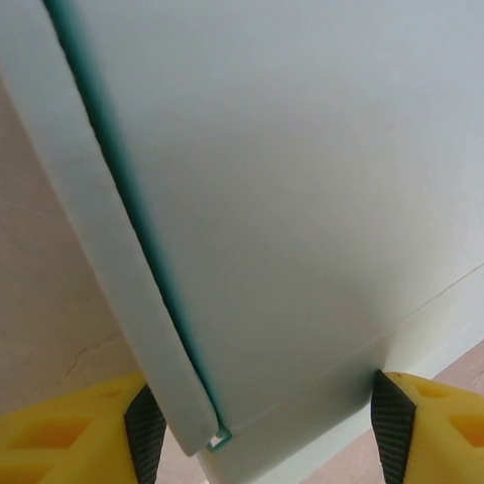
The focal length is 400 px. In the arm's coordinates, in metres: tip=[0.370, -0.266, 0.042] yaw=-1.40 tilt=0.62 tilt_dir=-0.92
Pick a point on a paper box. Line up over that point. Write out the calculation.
Paper box: pixel (333, 182)
Where the gripper would land: (269, 393)
Gap right in the image ≈ -0.003 m
Gap up in the image ≈ 0.050 m
Image right, in the arm's axes = (cos(yaw), sin(yaw)) = (cos(-1.40), sin(-1.40)) = (0.170, -0.985)
Image up, in the arm's axes = (-sin(yaw), cos(yaw)) = (0.985, 0.170)
Move = gap right × image right + gap up × image up = -0.003 × (0.170, -0.985) + 0.050 × (0.985, 0.170) = (0.049, 0.011) m
Goal = tip + move = (0.370, -0.266) + (0.049, 0.011) = (0.419, -0.255) m
Distance to move = √(0.049² + 0.011²) = 0.050 m
Lined up to begin with (within 0.02 m)? 0.050 ≥ 0.02, so no
